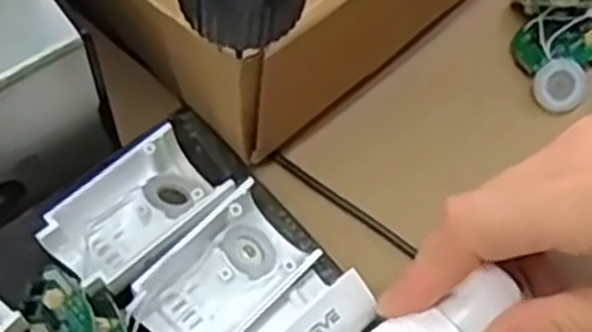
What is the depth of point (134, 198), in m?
0.280
